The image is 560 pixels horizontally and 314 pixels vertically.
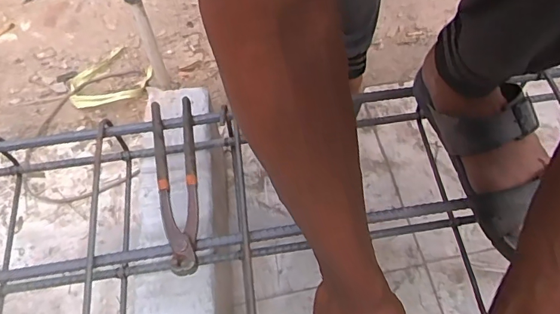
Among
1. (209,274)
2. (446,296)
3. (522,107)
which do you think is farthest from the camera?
(446,296)

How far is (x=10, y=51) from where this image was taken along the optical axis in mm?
1082

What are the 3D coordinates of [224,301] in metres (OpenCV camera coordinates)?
(-0.091, 0.235, 0.723)

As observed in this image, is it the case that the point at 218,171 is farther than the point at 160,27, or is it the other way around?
the point at 160,27

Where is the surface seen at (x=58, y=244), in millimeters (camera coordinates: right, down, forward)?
(-384, 152, 772)

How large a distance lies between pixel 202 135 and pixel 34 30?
0.732 meters

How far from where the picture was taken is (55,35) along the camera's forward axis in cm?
109.8

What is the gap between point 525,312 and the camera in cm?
33.6

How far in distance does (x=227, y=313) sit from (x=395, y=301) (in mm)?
401

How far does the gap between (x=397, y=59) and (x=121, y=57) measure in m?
0.634

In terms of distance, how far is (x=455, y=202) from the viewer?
0.503 metres

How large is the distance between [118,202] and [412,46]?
0.702 m

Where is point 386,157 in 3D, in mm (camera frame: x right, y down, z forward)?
(197, 1, 827)

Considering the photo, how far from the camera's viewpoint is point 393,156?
0.826 metres

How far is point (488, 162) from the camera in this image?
1.536ft

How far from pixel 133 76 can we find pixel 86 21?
0.239m

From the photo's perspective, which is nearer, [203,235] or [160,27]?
[203,235]

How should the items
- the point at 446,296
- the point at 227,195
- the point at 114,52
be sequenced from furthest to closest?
the point at 114,52
the point at 227,195
the point at 446,296

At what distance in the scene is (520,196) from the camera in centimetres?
45.1

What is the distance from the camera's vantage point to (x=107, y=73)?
1017 mm

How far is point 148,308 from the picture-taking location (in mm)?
529

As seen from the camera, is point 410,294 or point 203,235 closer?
point 203,235

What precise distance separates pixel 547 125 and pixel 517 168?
463mm
